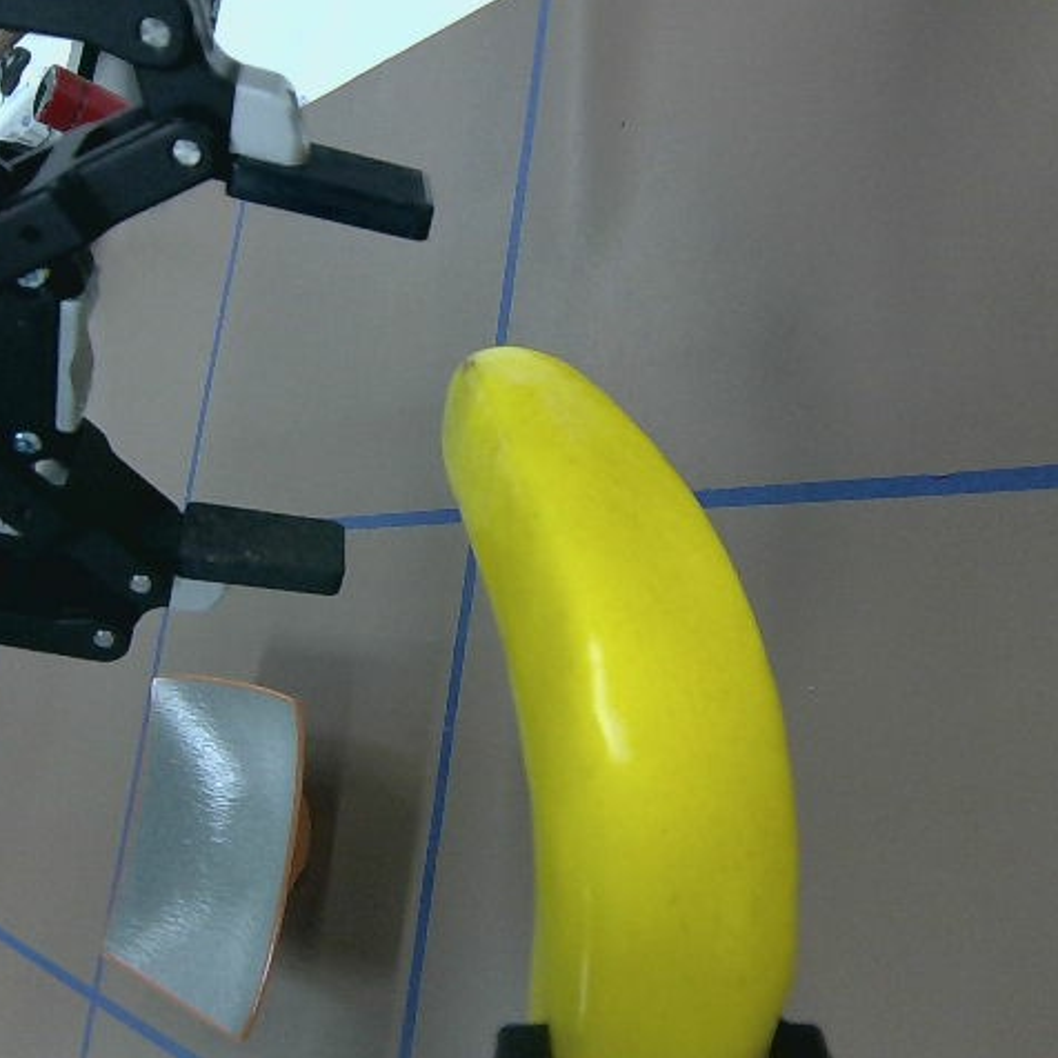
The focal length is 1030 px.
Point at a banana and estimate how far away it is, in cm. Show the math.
Pixel: (641, 672)
Edges: (519, 721), (771, 681)
Span in the image = sqrt((771 - 519)^2 + (721 - 681)^2) = 255 px
Physical span ≈ 3.9 cm
Distance = focal length * physical span / span in the image = 1030 * 3.9 / 255 = 15.8 cm
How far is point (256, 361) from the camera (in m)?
0.912
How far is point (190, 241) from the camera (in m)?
1.066
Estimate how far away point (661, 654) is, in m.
0.149
